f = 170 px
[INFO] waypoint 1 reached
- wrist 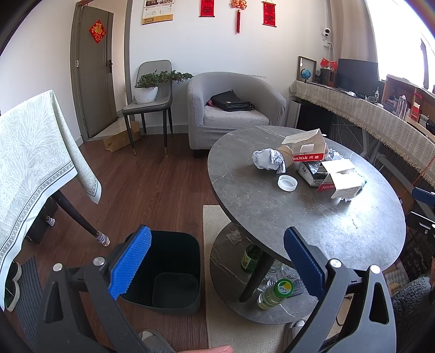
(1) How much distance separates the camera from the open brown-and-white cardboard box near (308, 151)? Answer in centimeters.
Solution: 25.7
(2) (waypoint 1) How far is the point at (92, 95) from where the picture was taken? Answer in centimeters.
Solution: 164.1
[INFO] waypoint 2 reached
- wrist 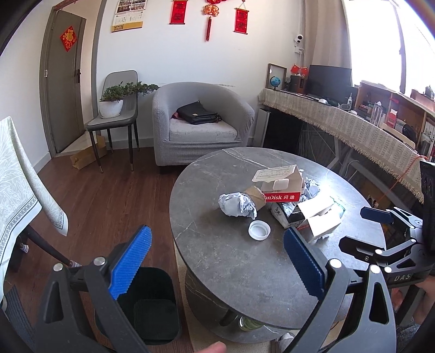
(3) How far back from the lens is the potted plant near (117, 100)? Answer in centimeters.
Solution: 102.6
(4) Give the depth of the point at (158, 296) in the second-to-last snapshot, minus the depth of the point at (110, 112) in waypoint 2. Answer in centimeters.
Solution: -56.0
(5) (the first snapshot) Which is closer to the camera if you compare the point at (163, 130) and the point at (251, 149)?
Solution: point at (251, 149)
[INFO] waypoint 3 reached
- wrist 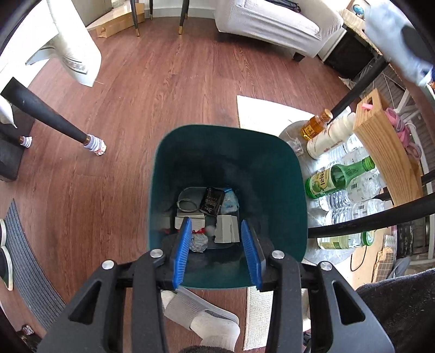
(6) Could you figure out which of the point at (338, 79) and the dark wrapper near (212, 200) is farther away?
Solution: point at (338, 79)
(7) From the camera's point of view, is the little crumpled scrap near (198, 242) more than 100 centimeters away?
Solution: no
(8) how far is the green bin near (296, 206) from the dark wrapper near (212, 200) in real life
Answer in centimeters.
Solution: 25.2
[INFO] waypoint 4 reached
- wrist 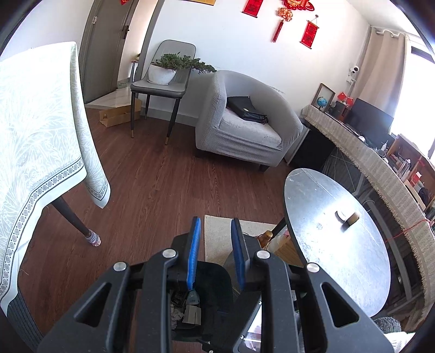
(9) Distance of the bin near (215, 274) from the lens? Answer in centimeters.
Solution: 43.9
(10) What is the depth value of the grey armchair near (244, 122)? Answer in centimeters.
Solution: 111.8
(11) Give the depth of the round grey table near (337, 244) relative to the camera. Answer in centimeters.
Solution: 26.3
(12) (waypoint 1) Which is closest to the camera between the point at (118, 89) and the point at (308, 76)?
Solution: point at (308, 76)
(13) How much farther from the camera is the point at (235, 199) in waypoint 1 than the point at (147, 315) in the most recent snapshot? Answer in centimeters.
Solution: 18.3
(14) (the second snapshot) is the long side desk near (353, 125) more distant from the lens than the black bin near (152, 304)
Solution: yes
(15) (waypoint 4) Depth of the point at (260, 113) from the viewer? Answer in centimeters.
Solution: 125.5
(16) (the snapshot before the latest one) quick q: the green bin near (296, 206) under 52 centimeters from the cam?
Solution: yes
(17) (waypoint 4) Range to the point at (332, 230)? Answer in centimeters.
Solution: 29.5
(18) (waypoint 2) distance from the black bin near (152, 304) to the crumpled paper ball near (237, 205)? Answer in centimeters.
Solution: 60.0
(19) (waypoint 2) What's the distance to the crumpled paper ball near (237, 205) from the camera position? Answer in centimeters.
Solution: 22.4
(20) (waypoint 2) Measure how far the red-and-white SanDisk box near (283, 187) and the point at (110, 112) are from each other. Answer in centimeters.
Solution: 136.9
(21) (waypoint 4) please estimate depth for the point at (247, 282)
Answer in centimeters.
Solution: 6.9
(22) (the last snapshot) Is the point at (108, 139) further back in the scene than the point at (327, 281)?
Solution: yes
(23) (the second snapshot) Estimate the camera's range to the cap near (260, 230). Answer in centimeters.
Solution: 23.3
